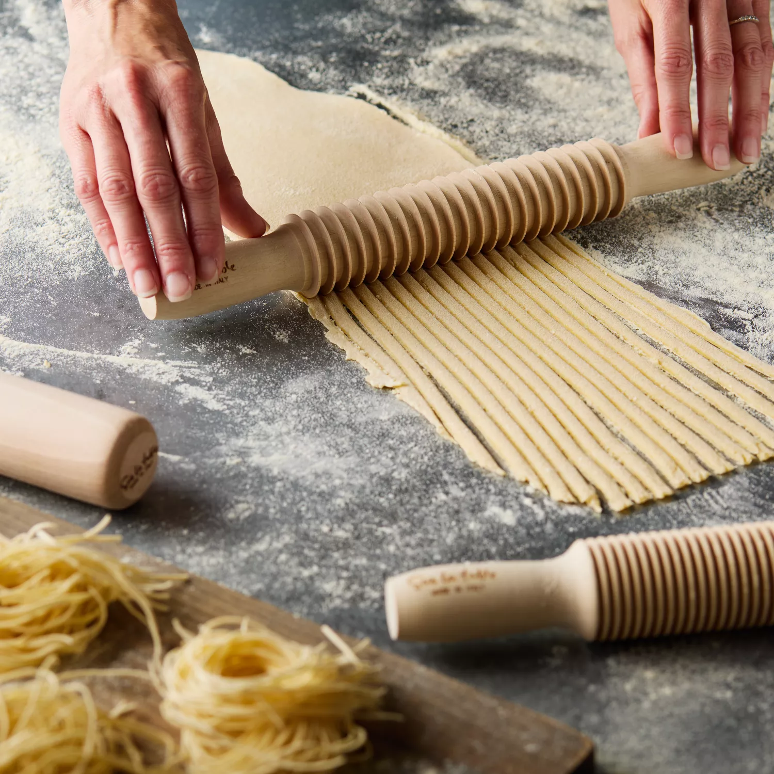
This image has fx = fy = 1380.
Depth reading at pixel [166, 483]?
Answer:
58.2 centimetres
the camera and the ridged wooden rolling pin located at [442, 223] more than 91 centimetres apart? Answer yes or no.
Answer:
no
Depth estimate for pixel [176, 118], please.
Answer:
61.2 centimetres
